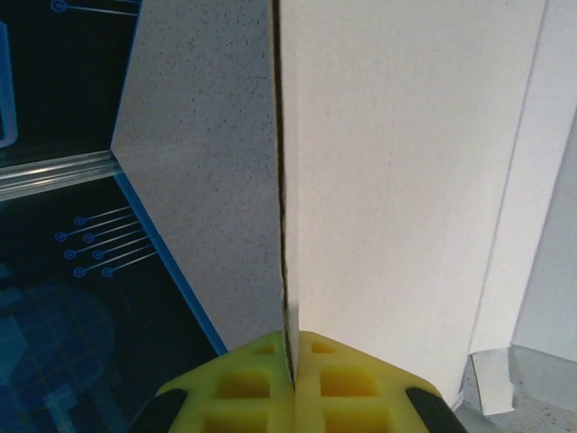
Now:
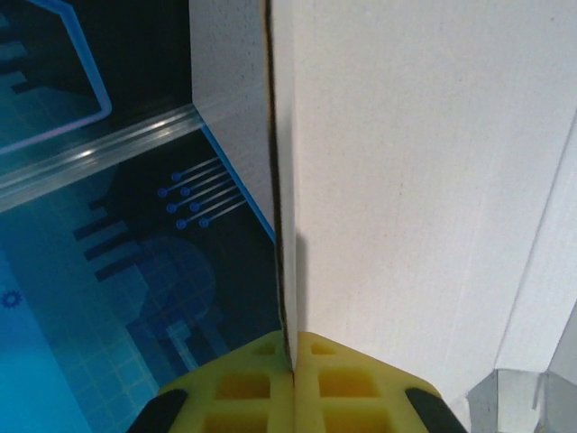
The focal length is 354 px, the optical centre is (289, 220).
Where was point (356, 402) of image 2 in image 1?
on the gripper
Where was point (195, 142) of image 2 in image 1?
[106, 188]
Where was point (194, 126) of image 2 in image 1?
[106, 173]
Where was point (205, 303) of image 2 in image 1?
[99, 363]
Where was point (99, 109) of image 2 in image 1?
[2, 137]
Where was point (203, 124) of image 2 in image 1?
[118, 171]
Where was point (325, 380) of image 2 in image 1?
on the gripper
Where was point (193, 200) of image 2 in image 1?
[97, 248]
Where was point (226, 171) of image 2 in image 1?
[138, 221]
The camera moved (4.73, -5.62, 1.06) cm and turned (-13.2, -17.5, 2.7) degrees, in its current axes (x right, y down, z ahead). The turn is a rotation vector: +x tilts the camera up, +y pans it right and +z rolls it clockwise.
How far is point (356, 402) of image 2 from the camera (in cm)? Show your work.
In image 1: it moves with the camera, so can't triangulate
Depth by eye ≈ 5.9 cm
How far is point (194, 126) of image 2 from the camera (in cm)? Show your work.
In image 1: (106, 173)
Lens distortion: small
With the camera's turn undone = (106, 173) rotated by (13.2, 17.5, -2.7) degrees = (218, 101)
Disparity in y = 101 - 126 = -25 px
Pixels from centre = 101 - 220 = -119 px
Depth = (focal length · move down - pixels from centre · move ahead) / disparity = (354 · (-5.62) - (-119) · 1.06) / (-25) = (-1989.48 - (-126.14)) / (-25) = -1863.34 / (-25) = 74.5 cm
